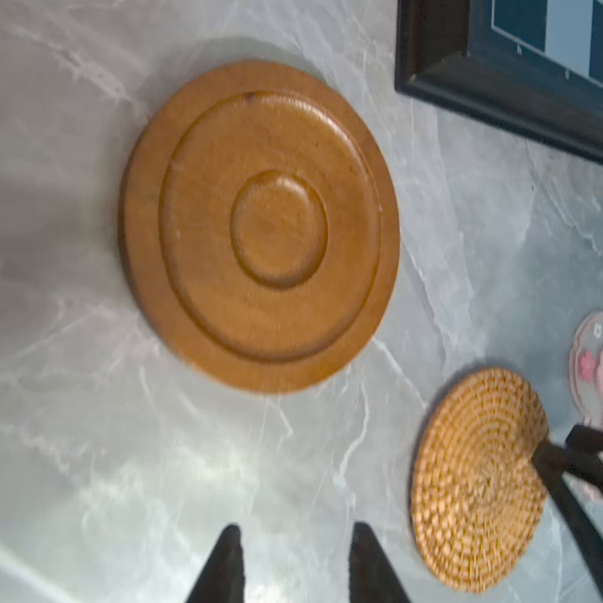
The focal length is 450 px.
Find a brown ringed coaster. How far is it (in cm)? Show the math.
Location: (257, 228)
Opposite edges: (187, 84), (332, 373)
Size in the image = sqrt((332 - 187)**2 + (373 - 84)**2) = 323 px
True size ~ 10.8 cm
Distance = focal length * true size / size in the image = 450 * 10.8 / 323 = 15.0 cm
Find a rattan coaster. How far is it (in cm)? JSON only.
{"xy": [475, 483], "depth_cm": 22.7}
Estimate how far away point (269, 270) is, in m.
0.162
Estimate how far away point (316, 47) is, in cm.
17.6
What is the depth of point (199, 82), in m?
0.145
